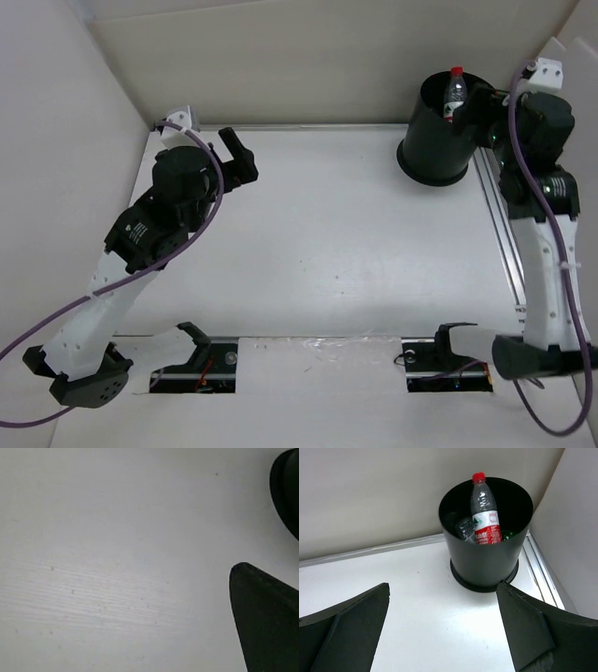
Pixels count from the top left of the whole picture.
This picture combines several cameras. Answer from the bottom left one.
Not the pixel distance, the real one: how far is the spot at pixel x=194, y=658 from the spot at pixel x=226, y=645?
(A) 0.060 m (B) 0.100 m (C) 0.167 m (D) 0.036 m

(A) 0.060 m

Not the pixel distance, the real one: how far is the spot at pixel x=203, y=641 from the spot at pixel x=246, y=455?
(A) 0.224 m (B) 0.136 m (C) 0.369 m

(C) 0.369 m

Not the pixel distance, the real one: how far is the spot at pixel x=281, y=501 from the spot at pixel x=41, y=575?
(A) 0.460 m (B) 0.193 m (C) 0.298 m

(A) 0.460 m

Between the spot at pixel x=281, y=501 and the spot at pixel x=203, y=641, which is nearer the lens?
(A) the spot at pixel x=203, y=641 (B) the spot at pixel x=281, y=501

(A) the spot at pixel x=203, y=641

What's the distance to the spot at pixel x=207, y=540 from the camera position?
(A) 1.405 m (B) 0.678 m

(B) 0.678 m

